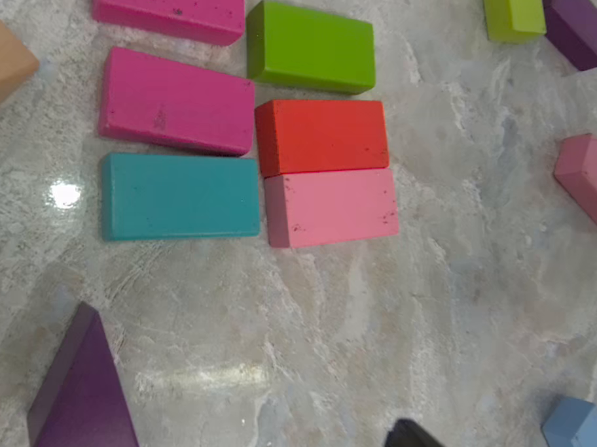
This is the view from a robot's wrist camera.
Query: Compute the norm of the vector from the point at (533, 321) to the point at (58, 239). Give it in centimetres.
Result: roughly 26.8cm
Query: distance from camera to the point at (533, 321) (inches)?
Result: Depth: 11.8in.
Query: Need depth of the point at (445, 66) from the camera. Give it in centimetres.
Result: Around 26.9cm.
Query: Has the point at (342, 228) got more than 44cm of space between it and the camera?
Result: No
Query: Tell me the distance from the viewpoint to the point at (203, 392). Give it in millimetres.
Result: 176mm.
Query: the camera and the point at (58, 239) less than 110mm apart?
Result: No
